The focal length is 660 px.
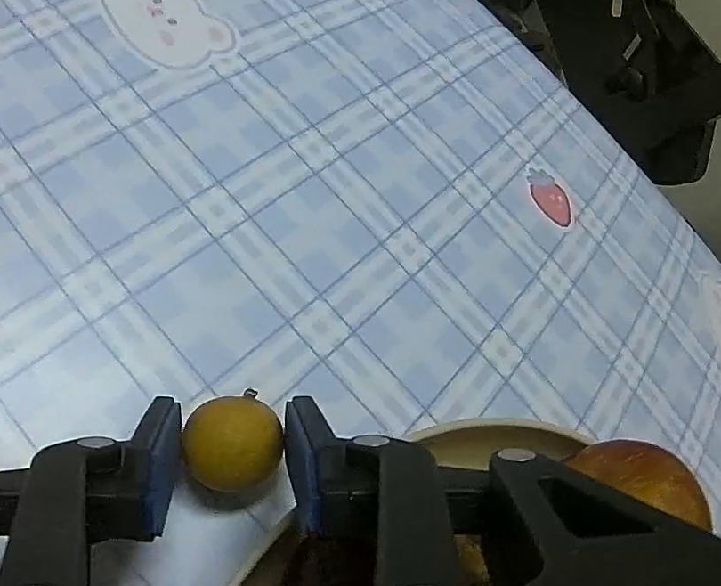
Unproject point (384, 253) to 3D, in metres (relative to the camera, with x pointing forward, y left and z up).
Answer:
(0.235, -0.008, 0.014)

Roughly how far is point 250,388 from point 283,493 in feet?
0.10

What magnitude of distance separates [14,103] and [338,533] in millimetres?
176

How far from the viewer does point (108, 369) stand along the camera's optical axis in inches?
6.82

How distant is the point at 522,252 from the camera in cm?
26.8

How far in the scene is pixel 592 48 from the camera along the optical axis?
913 mm

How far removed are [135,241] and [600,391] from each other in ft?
0.60

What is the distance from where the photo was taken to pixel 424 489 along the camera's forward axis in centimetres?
8.7

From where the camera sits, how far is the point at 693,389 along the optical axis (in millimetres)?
285

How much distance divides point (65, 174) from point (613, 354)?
0.729 feet

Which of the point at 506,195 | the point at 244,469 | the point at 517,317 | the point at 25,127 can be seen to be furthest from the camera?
the point at 506,195

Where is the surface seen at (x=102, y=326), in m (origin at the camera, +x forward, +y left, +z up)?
(0.177, 0.072, -0.010)

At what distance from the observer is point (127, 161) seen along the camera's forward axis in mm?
204

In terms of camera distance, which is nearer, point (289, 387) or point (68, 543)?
point (68, 543)

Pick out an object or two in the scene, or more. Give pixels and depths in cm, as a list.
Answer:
- plate (478, 434): 18.8 cm
- red-yellow apple (639, 476): 16.8 cm

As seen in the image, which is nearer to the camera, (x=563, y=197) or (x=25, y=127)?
(x=25, y=127)

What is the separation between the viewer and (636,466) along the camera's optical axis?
0.17m

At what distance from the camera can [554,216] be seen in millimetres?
288
